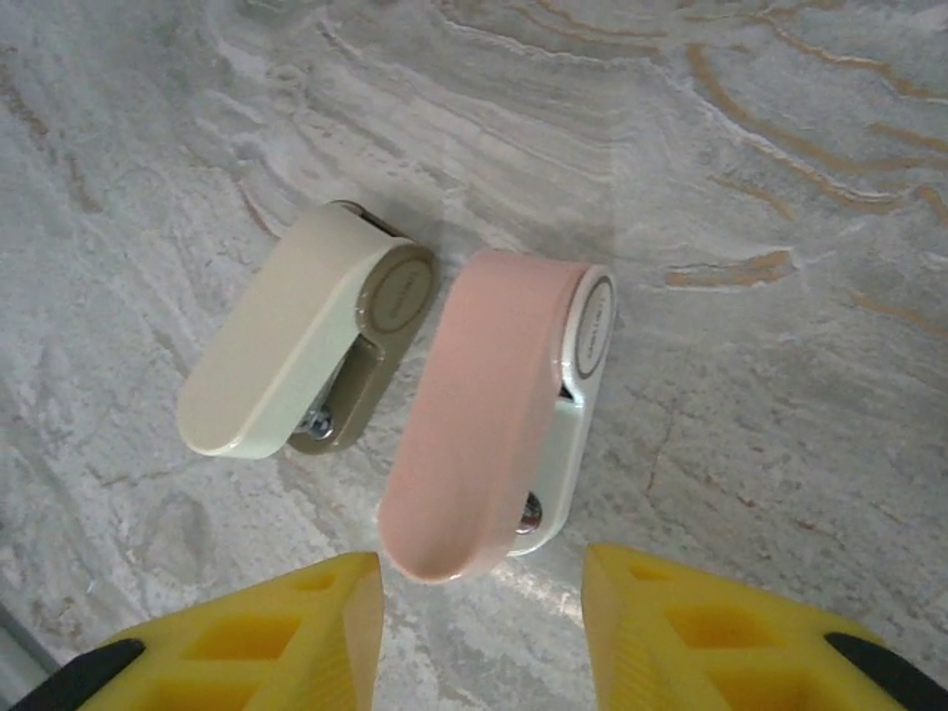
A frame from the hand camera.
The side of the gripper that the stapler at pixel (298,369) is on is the left.
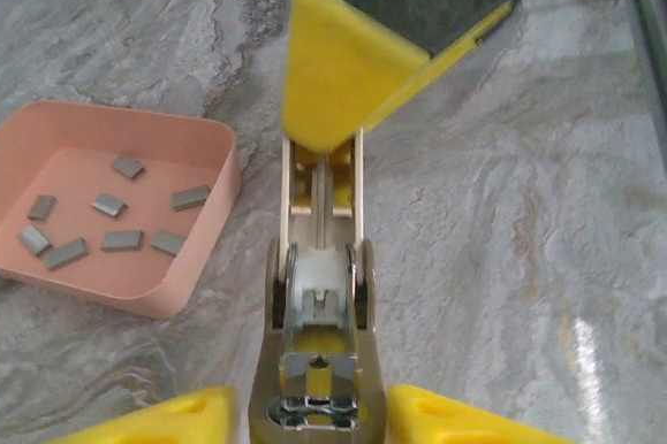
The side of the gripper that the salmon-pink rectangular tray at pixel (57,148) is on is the left.
